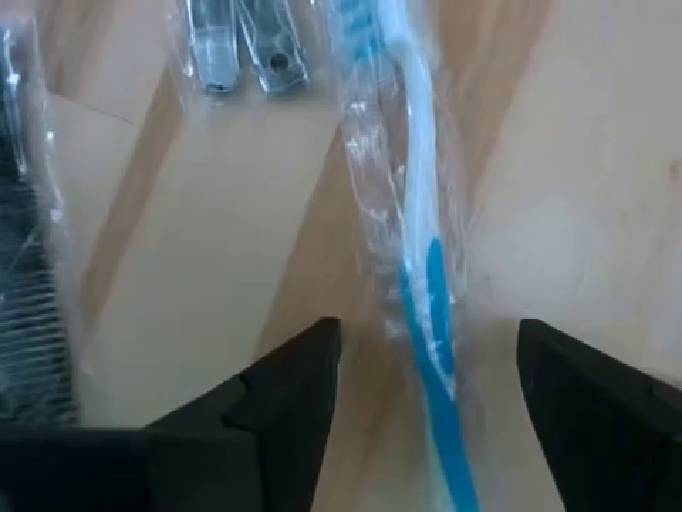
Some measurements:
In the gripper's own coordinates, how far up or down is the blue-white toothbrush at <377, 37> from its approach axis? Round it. up 7 cm
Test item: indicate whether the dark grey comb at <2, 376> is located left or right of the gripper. left
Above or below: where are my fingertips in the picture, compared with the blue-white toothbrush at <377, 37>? below
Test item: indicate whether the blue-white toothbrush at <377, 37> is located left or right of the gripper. left
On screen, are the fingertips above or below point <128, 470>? above
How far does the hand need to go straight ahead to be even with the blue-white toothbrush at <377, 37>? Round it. 2 cm
